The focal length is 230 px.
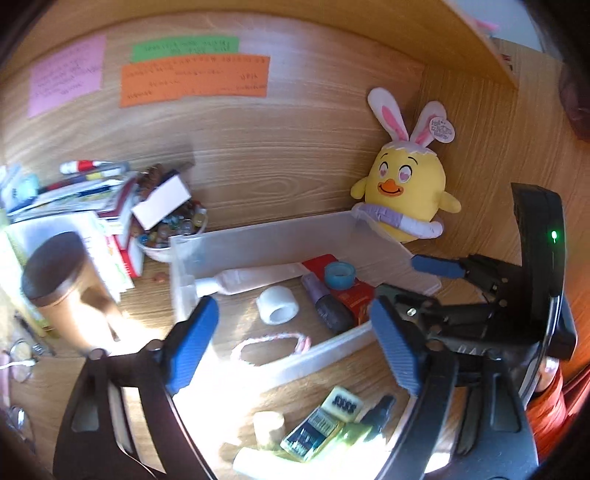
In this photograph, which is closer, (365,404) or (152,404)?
(152,404)

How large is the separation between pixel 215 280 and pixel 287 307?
0.296 ft

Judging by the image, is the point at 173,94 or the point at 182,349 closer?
the point at 182,349

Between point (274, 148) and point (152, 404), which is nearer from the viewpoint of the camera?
point (152, 404)

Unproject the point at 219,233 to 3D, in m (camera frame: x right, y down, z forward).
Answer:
(-0.081, -0.006, 0.235)

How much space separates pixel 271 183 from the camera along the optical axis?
0.368m

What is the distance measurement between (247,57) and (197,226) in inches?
9.49

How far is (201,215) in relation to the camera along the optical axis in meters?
0.285

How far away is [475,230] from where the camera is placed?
31.4 cm

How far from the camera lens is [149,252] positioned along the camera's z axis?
241mm

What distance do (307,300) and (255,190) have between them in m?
0.198

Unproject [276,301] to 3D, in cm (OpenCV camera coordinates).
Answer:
(-1.9, 6.1, 21.9)

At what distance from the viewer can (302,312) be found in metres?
0.253

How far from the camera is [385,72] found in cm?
30.6

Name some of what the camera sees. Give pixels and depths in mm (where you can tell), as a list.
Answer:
- white-black little box [342, 404]: 159 mm
- small cream cylinder [269, 424]: 143 mm
- green-yellow packet [313, 439]

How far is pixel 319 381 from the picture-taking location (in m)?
0.190

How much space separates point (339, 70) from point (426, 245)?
36.1 centimetres

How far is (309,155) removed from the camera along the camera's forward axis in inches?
14.37
